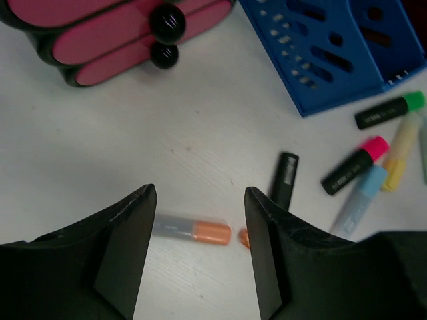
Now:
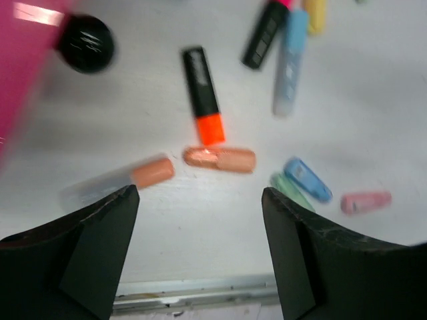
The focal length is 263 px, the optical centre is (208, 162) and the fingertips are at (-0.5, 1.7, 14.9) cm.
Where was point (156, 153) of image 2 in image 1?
[221, 218]
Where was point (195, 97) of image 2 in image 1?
[276, 190]
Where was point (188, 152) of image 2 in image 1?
[246, 231]
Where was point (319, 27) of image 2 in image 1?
[392, 186]
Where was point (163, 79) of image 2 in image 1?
[257, 165]
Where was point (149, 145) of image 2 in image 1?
[219, 209]
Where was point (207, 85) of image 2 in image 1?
[290, 186]
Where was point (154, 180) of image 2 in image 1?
[209, 239]
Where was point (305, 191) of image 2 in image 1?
out of view
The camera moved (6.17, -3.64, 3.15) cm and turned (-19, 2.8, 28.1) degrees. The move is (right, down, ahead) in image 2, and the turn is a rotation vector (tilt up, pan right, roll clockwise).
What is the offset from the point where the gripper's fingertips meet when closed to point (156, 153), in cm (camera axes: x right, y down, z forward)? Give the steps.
Same point in image 1: (221, 218)
Lens distortion: small
Without the rotation = (221, 218) rotated by (19, -2.8, -28.1) degrees = (212, 124)
Shift in x = 212 - 156 = 56 px
Pixels from centre = 212 - 208 = 4 px
Depth = (focal length * move right - pixels from centre * move ahead) / shift = (263 * 6.17 - 4 * 3.15) / 56 = (1622.71 - 12.6) / 56 = 1610.11 / 56 = 28.8 cm
Right of the camera = (x - centre x) * depth / focal length = (156 - 208) * 28.8 / 263 = -5.7 cm
Down from the camera = (y - centre y) * depth / focal length = (153 - 162) * 28.8 / 263 = -1.0 cm
Offset = (right, down, depth) - fingertips = (-5.7, -1.0, 28.8) - (-0.5, 1.7, 14.9) = (-5.2, -2.7, 13.9) cm
Is that point where the fingertips would close? no
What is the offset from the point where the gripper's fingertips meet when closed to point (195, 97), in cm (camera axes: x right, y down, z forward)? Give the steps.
Same point in image 1: (276, 190)
Lens distortion: small
Without the rotation = (276, 190) rotated by (19, -2.8, -28.1) degrees = (249, 72)
Shift in x = 249 - 195 = 54 px
Pixels from centre = 249 - 208 = 41 px
Depth = (focal length * move right - pixels from centre * move ahead) / shift = (263 * 6.17 - 41 * 3.15) / 54 = (1622.71 - 129.15) / 54 = 1493.56 / 54 = 27.7 cm
Right of the camera = (x - centre x) * depth / focal length = (195 - 208) * 27.7 / 263 = -1.4 cm
Down from the camera = (y - centre y) * depth / focal length = (97 - 162) * 27.7 / 263 = -6.8 cm
Offset = (right, down, depth) - fingertips = (-1.4, -6.8, 27.7) - (-0.5, 1.7, 14.9) = (-0.9, -8.5, 12.8) cm
Is that point where the fingertips would close? no
